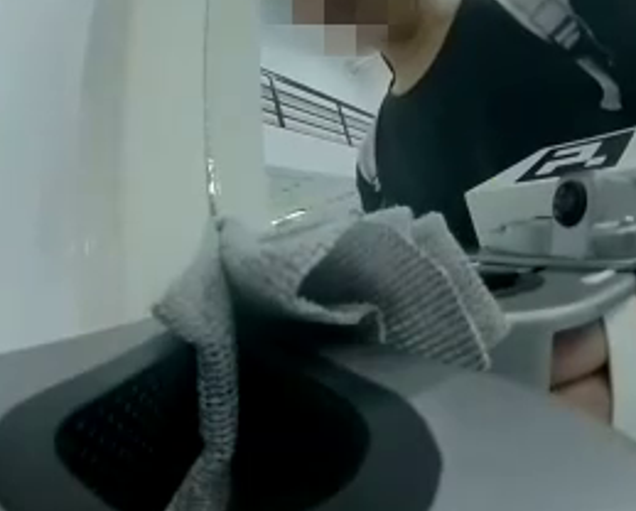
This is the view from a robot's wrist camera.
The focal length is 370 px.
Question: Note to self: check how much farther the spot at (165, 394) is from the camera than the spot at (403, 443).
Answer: approx. 22 mm

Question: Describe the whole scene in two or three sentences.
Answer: A grey knitted fabric item lies bunched up over a dark recess in a smooth grey surface. Behind it, a person in a dark sleeveless top stands near a white device with a round black lens and a black-and-white marker. A pale wall is on the left, and a dark railing is visible in the background.

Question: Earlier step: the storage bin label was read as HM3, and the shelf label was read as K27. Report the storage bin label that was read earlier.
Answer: The bin label was HM3.

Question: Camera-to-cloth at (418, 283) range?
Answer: approx. 106 mm

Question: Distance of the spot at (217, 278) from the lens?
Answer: approx. 96 mm

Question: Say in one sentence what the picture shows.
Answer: The picture shows a close-up of a grey knitted fabric item on a grey surface, with a person and a white camera-like device behind it.

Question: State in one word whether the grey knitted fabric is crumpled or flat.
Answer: Crumpled

